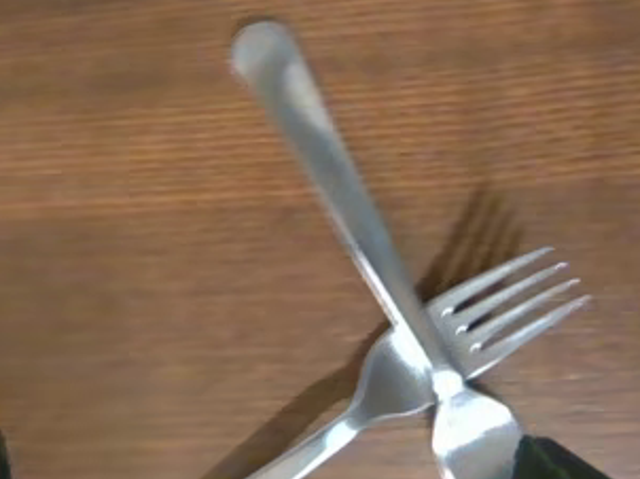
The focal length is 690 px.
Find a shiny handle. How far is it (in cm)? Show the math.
Position in the image: (268, 58)
Edge pixels: (247, 25), (455, 388)
Span in pixels = √((455 - 247)² + (388 - 25)²) = 418 px
Actual span ≈ 12.6 cm
Distance from the camera = focal length · actual span / span in pixels = 690 · 12.6 / 418 = 20.8 cm
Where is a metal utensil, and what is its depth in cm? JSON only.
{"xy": [395, 395], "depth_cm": 20.6}
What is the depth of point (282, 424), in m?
0.208
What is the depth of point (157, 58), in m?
0.211
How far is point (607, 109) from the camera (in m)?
0.205
